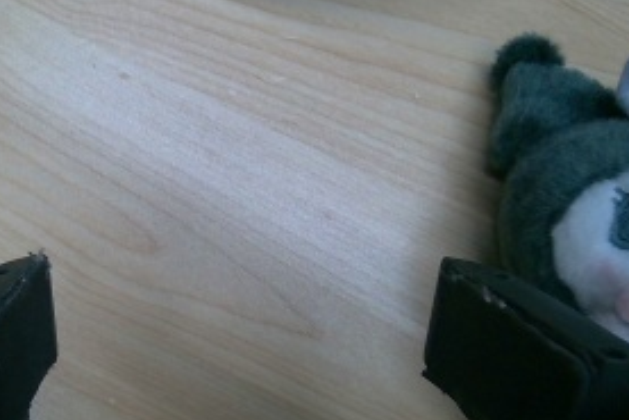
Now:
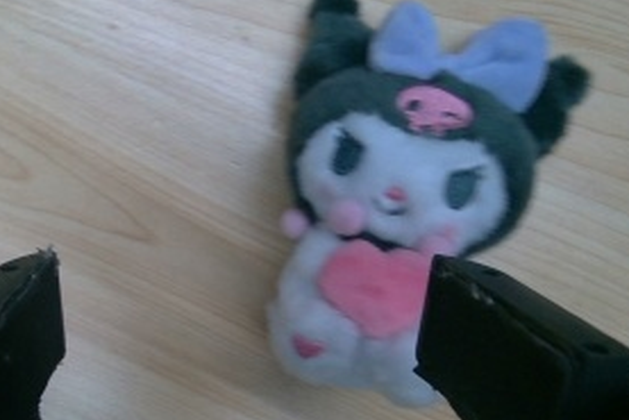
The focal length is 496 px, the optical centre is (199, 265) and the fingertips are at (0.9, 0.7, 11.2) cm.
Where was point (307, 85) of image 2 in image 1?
[527, 143]
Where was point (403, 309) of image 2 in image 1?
out of view
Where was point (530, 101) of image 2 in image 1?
out of view
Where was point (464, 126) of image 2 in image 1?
out of view
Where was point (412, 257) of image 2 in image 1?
out of view
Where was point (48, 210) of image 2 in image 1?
[183, 293]
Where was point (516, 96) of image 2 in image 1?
out of view
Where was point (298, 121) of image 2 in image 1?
[545, 182]
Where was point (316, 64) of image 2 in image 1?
[536, 119]
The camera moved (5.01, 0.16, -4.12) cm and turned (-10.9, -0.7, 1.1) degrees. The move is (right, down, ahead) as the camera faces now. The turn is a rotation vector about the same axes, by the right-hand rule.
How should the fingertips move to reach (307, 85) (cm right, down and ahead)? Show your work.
In image 1: (527, 143)
Lens distortion: small
With the camera's turn undone = (527, 143) rotated by (10.9, 0.7, -1.1) degrees = (556, 28)
Disparity in x = 556 − 307 = 249 px
Pixels from centre = 556 − 199 = 357 px
Depth = (focal length × move right − pixels from centre × move ahead) / disparity = (496 × 5.01 − 357 × (-4.12)) / 249 = (2484.96 − (-1470.84)) / 249 = 3955.8 / 249 = 15.9 cm
Right of the camera = (x − centre x) × depth / focal length = (307 − 199) × 15.9 / 496 = 3.5 cm
Down from the camera = (y − centre y) × depth / focal length = (85 − 265) × 15.9 / 496 = -5.8 cm
Offset = (right, down, depth) − fingertips = (3.5, -5.8, 15.9) − (0.9, 0.7, 11.2) = (2.6, -6.5, 4.7) cm
Between the fingers? no
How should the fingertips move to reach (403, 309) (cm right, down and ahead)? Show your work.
In image 1: out of view, so can't triangulate
Depth ≈ 12.7 cm
Right of the camera = (x − centre x) × depth / focal length = (403 − 199) × 12.7 / 496 = 5.2 cm
Down from the camera = (y − centre y) × depth / focal length = (309 − 265) × 12.7 / 496 = 1.1 cm
Offset = (right, down, depth) − fingertips = (5.2, 1.1, 12.7) − (0.9, 0.7, 11.2) = (4.3, 0.4, 1.5) cm
Between the fingers? maybe
